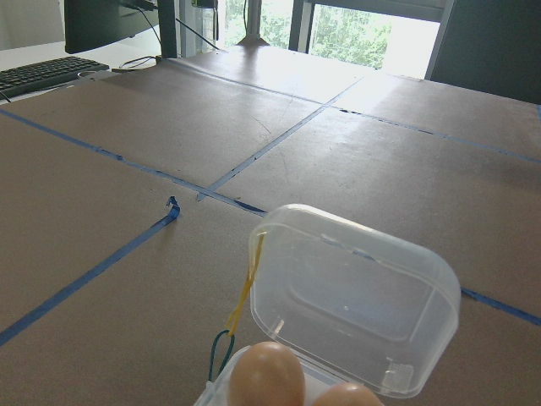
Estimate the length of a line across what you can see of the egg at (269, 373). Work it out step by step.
Actual size ≈ 3.9 cm
Edge pixels: (231, 373), (303, 373)
Size in the image = 303 - 231 = 72 px
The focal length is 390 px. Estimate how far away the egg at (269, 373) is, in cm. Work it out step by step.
Distance from the camera = focal length · actual size / size in the image = 390 · 3.9 / 72 = 21.1 cm
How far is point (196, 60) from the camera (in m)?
0.973
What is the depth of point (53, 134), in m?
0.547
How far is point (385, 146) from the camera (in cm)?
63.4
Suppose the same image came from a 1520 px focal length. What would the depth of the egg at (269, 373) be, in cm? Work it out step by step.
Distance from the camera = focal length · actual size / size in the image = 1520 · 3.9 / 72 = 82.3 cm
